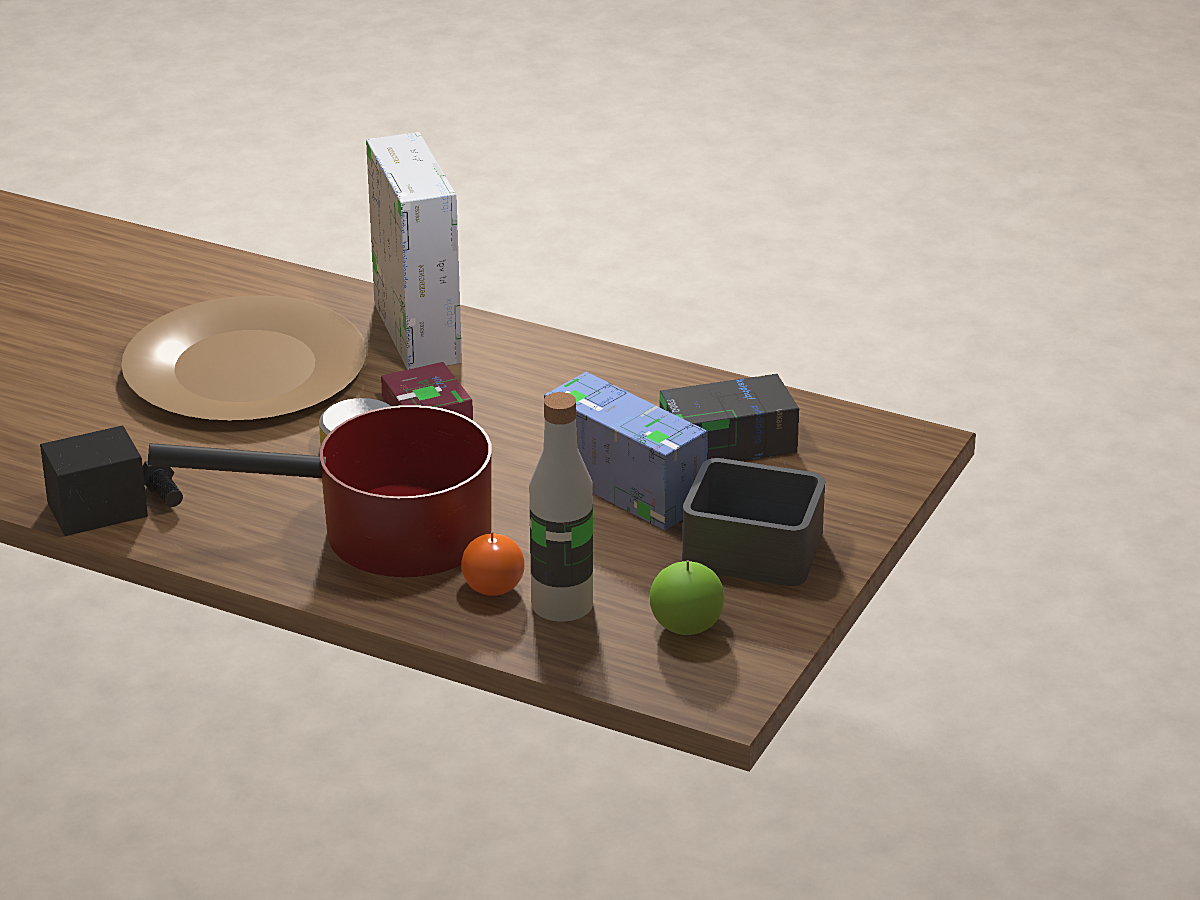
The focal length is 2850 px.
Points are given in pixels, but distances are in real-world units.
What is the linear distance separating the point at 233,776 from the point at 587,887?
19.36 inches

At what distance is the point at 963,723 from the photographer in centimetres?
366.9

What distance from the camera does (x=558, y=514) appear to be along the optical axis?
2.673 metres

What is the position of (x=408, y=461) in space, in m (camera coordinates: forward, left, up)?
(2.922, 0.196, -0.012)

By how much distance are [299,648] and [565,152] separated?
1.499m

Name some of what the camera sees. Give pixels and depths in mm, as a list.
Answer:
- bolt [162, 483]: 2900 mm
- bottle [561, 519]: 2676 mm

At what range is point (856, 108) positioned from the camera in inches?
203.97

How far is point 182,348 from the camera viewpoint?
3.163m

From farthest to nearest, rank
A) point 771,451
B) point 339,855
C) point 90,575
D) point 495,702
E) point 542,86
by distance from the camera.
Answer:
1. point 542,86
2. point 90,575
3. point 495,702
4. point 339,855
5. point 771,451

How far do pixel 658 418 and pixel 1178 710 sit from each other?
3.701 ft

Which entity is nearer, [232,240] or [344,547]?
[344,547]

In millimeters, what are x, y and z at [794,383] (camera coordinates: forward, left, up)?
(4375, -298, 102)

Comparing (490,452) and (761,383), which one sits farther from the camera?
(761,383)

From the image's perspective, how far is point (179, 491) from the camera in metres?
2.890

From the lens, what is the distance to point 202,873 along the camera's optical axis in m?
3.427

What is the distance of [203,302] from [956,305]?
1693 millimetres

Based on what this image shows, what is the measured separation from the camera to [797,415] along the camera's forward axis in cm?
296.5

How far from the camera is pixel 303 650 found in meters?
3.803
